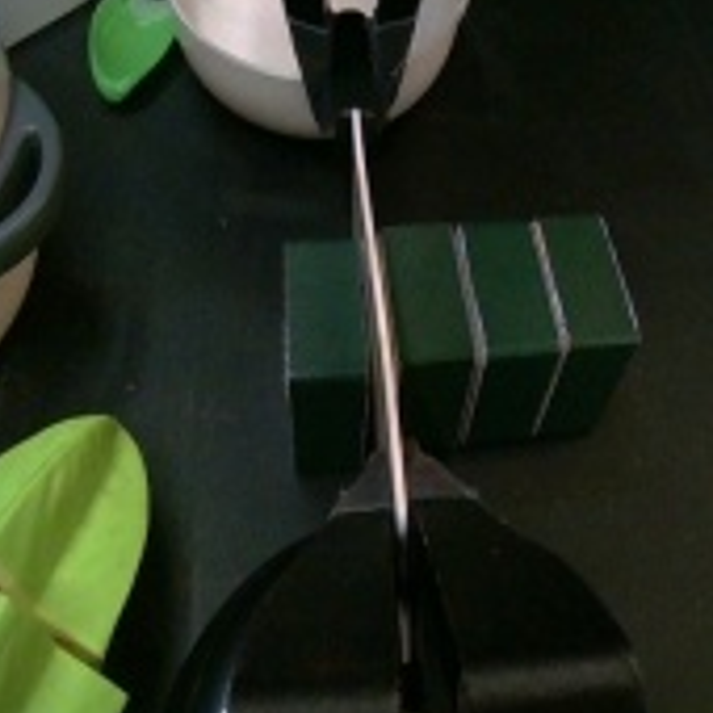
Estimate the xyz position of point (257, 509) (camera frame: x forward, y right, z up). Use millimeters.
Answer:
(198, -29, -35)

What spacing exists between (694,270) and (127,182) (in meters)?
0.22

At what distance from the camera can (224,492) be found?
0.20 meters

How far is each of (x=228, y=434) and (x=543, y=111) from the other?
17.1cm

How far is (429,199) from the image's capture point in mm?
257

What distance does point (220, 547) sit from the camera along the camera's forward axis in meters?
0.19

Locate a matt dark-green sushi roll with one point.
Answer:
[463,316]

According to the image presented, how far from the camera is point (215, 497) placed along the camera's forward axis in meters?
0.20

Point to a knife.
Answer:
(366, 232)

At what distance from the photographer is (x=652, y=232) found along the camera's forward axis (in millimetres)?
255

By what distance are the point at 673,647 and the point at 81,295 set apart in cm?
20.6

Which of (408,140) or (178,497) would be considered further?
(408,140)

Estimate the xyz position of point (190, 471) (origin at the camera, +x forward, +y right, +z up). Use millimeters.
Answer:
(201, -50, -26)

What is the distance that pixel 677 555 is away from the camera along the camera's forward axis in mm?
197

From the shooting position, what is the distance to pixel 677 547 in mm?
198

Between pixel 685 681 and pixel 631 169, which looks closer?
pixel 685 681

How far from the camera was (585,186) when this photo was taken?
26.4 cm

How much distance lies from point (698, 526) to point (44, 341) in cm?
21.6

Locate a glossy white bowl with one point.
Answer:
[236,14]
